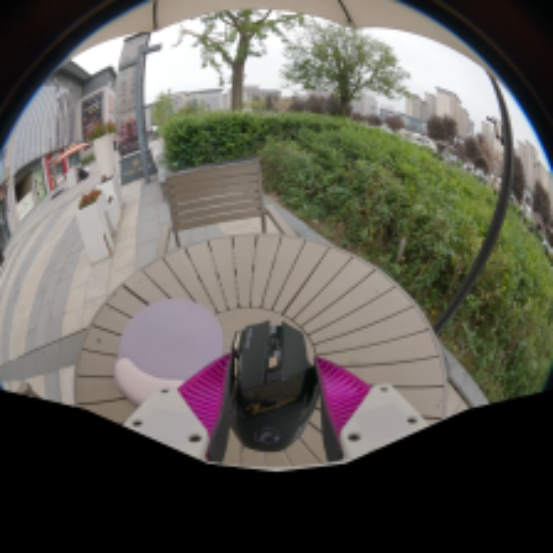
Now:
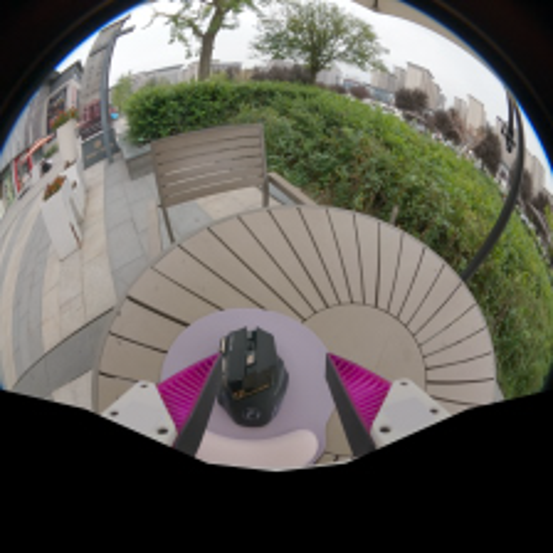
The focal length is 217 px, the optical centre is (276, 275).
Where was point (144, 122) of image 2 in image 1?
[178, 149]
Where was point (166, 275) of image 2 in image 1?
[149, 275]
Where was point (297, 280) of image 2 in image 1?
[228, 287]
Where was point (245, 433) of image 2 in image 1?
[153, 372]
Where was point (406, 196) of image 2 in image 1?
[413, 226]
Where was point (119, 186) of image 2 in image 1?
[153, 206]
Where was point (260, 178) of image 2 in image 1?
[258, 211]
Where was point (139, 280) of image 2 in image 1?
[133, 277]
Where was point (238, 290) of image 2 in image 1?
[186, 289]
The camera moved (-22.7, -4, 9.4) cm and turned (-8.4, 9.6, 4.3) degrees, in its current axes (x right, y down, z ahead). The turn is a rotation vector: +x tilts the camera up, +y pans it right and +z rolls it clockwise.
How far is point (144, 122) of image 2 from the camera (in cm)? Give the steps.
Match in image 1: (178, 149)
Lens distortion: too large to triangulate
Estimated depth: about 194.3 cm
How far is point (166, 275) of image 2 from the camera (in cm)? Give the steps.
Match in image 1: (149, 275)
Lens distortion: too large to triangulate
Estimated depth: about 34.7 cm
